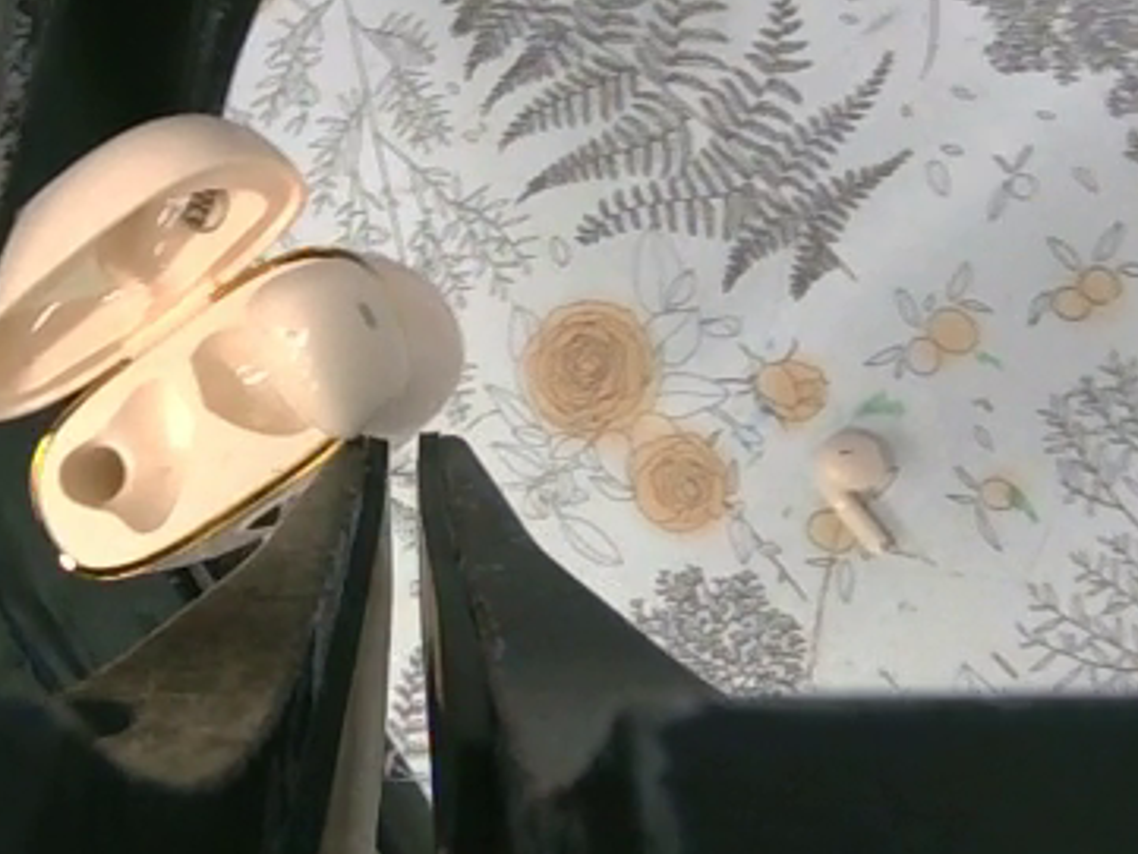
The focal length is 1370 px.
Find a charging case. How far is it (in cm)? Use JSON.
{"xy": [168, 467], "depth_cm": 15.8}
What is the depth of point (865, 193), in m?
0.370
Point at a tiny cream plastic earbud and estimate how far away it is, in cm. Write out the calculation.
Pixel: (855, 467)
Endpoints: (854, 430), (854, 537)
Apparent span = 537 - 430 = 107 px
Physical span ~ 2.8 cm
Depth = focal length * physical span / apparent span = 1370 * 2.8 / 107 = 35.9 cm
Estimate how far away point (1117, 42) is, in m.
0.350
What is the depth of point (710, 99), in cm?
39.1
